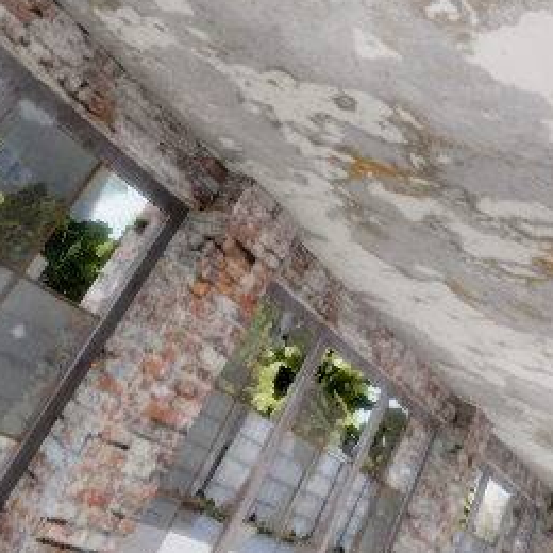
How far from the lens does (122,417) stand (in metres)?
3.88

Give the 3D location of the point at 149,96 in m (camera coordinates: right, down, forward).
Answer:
(-0.67, -0.97, 3.62)

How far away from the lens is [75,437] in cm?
386

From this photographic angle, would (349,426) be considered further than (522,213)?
Yes

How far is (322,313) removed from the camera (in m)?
5.28

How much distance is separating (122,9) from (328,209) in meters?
1.63

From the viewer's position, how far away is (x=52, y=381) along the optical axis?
4139 millimetres

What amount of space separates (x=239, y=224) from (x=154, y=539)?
53.7ft

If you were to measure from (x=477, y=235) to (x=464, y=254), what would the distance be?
33cm

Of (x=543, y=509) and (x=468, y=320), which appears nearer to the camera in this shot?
(x=468, y=320)

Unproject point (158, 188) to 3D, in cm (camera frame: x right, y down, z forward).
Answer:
(-66, -53, 399)

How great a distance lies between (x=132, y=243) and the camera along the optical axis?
4.33 metres

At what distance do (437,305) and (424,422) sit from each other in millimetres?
2965

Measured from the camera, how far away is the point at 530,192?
98.8 inches

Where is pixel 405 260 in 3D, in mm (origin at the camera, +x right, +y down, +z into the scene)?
(779, -116, 4069)

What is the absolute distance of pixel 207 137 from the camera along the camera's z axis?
380 centimetres

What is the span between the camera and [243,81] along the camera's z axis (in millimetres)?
2890

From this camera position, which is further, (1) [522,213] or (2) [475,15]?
(1) [522,213]

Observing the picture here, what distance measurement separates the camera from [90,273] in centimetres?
2403

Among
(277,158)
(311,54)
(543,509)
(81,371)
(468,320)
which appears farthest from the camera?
(543,509)

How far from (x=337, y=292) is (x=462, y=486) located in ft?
11.0

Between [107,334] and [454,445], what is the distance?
4583mm

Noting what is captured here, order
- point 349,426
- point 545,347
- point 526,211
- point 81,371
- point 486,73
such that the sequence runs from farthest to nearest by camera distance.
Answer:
1. point 349,426
2. point 545,347
3. point 81,371
4. point 526,211
5. point 486,73
